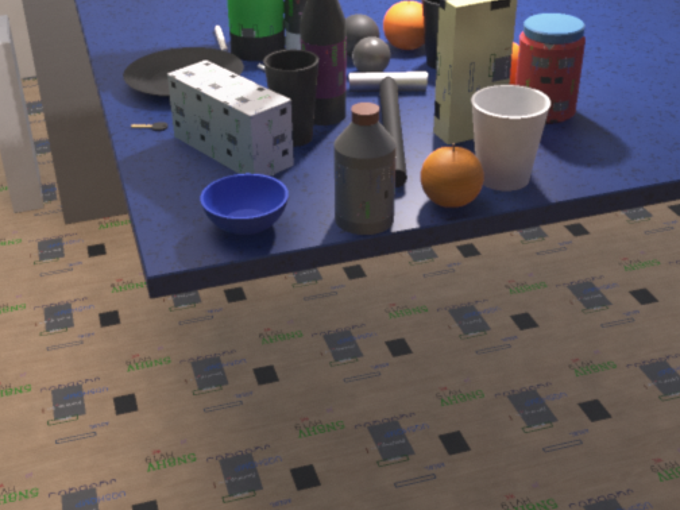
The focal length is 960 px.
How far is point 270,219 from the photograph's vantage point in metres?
1.047

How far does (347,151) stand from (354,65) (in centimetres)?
47.9

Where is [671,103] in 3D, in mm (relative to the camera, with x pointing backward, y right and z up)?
(-1341, 453, 209)

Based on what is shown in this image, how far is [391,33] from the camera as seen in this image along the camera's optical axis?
58.28 inches

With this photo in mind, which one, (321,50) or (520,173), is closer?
(520,173)

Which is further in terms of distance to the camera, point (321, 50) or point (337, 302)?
point (337, 302)

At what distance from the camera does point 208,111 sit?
1.185 m

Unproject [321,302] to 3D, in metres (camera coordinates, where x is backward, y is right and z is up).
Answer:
(-2.436, -0.047, -0.122)

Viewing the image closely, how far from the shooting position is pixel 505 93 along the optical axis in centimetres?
115.6

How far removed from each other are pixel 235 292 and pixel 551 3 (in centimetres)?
115.3

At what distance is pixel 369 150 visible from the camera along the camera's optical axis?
1018 mm

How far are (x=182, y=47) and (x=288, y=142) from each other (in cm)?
40.3

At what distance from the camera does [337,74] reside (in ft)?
4.148

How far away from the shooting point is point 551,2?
168.2 centimetres

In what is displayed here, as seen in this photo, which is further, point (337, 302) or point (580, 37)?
point (337, 302)

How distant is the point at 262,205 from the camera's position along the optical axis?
1.110 m

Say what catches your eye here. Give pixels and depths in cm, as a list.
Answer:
- hammer [390, 105]: 128.8 cm
- box [231, 119]: 115.3 cm
- cup [296, 88]: 119.3 cm

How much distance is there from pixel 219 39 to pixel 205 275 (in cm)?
64.0
